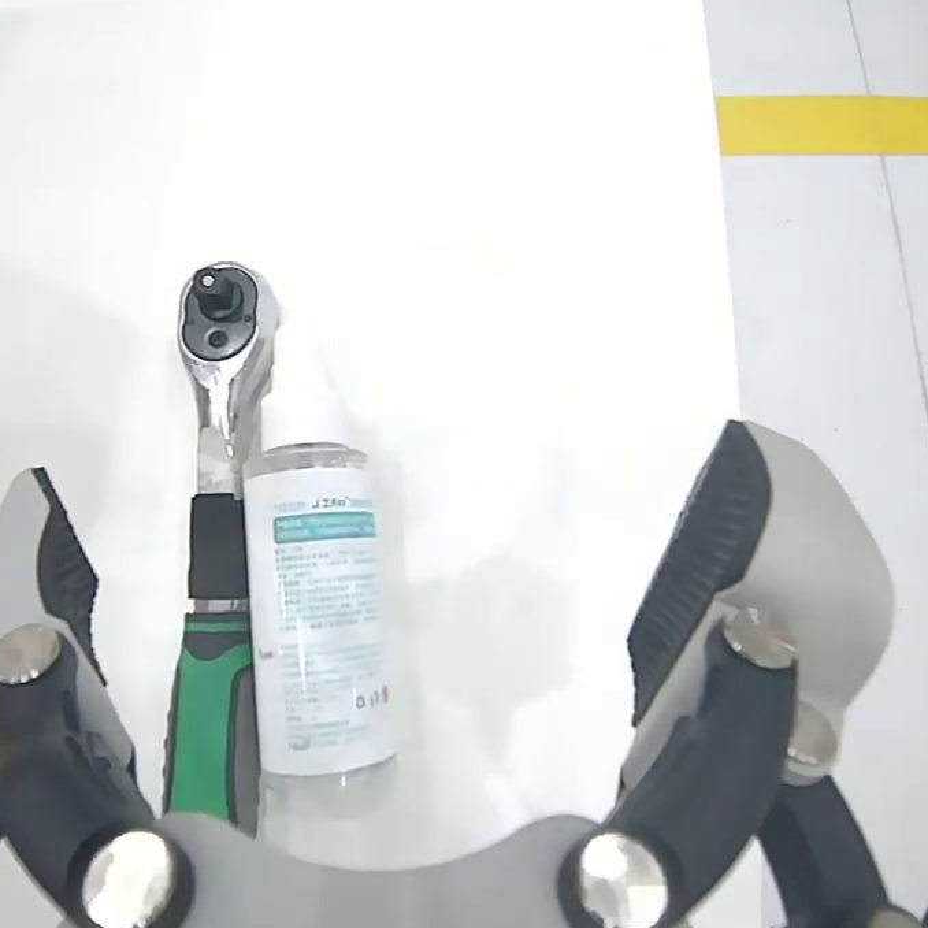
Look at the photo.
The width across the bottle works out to 3.6 cm.
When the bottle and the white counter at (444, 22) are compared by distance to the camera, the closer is the bottle.
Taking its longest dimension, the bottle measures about 15.9 cm.
